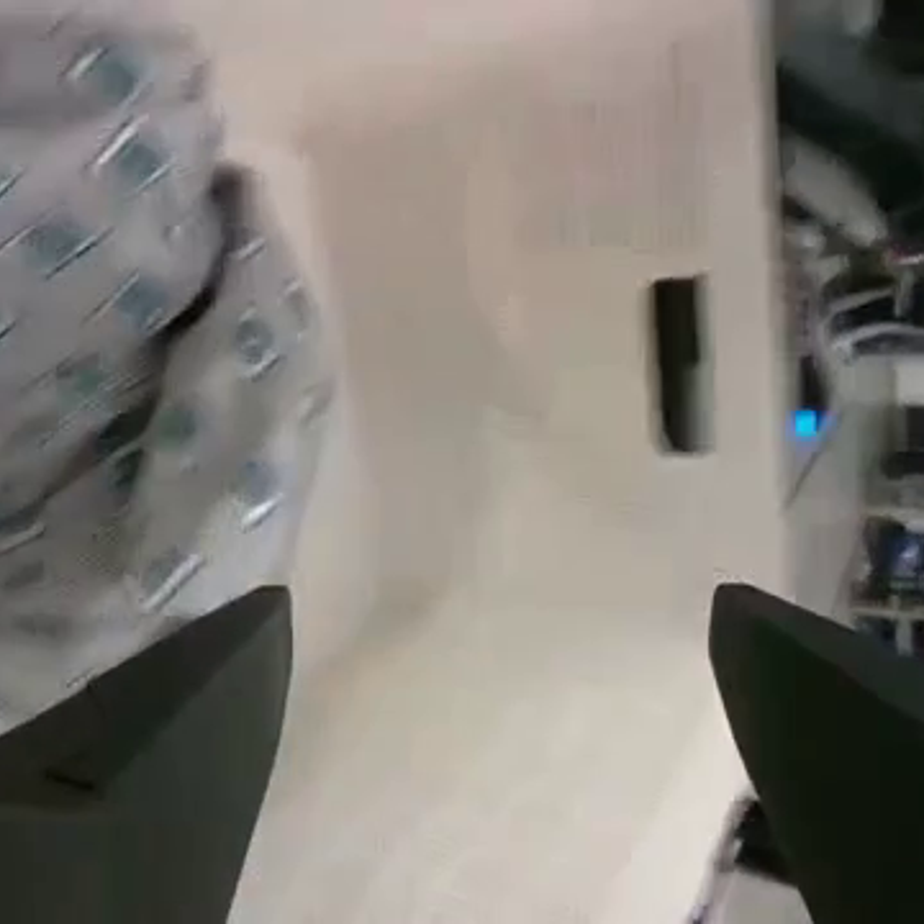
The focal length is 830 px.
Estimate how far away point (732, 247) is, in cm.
34.4
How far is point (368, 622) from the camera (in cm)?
45.0
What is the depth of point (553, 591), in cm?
42.8
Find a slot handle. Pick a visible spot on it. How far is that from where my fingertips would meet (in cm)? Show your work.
Where the fingertips would meet: at (510, 615), depth ≈ 11.0 cm
Slot handle: at (681, 363), depth ≈ 36.6 cm
Forward = object depth − fingertip depth = 36.6 − 11.0 = 25.6 cm
Right of the fingertips ≈ 9.9 cm
Down from the fingertips ≈ -6.6 cm
Distance = √(forward² + right² + down²) = √(25.6² + 9.9² + (-6.6)²) = 28.2 cm
